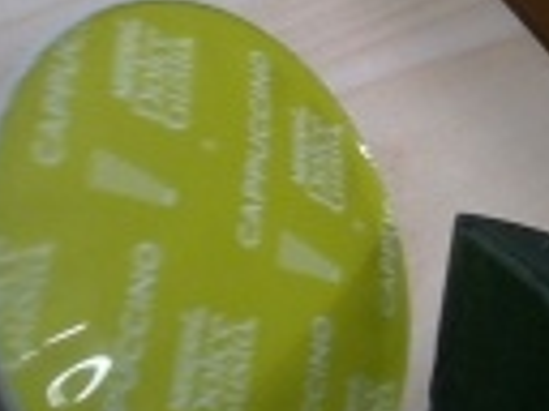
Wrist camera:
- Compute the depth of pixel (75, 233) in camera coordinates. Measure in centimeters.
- 8.8 centimeters
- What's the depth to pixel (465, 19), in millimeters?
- 165 millimeters
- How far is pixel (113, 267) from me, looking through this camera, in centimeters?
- 8.8 centimeters
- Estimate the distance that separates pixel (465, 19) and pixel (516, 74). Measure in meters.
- 0.012 meters
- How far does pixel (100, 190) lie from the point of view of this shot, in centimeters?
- 9.0 centimeters
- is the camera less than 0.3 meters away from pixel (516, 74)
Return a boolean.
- true
